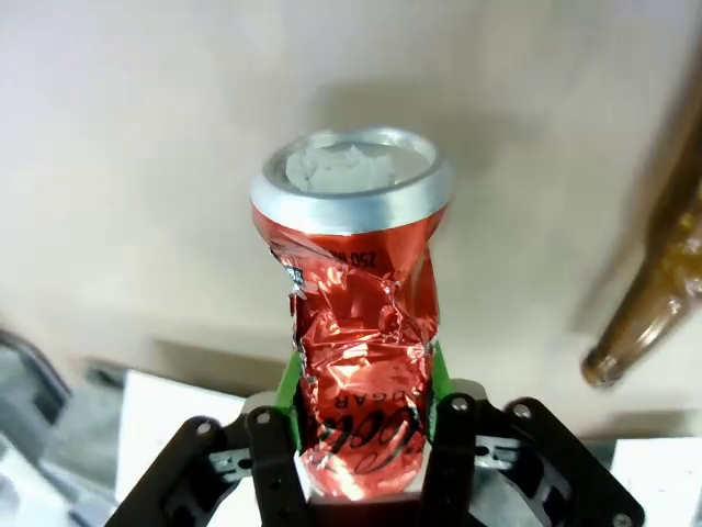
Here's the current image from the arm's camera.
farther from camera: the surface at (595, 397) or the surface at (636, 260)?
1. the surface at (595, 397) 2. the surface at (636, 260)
1
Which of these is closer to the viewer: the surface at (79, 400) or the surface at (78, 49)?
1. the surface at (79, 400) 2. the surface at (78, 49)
2
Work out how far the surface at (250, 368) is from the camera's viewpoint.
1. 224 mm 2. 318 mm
1
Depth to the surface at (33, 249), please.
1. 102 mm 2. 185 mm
2
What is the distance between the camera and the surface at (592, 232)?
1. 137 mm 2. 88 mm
1
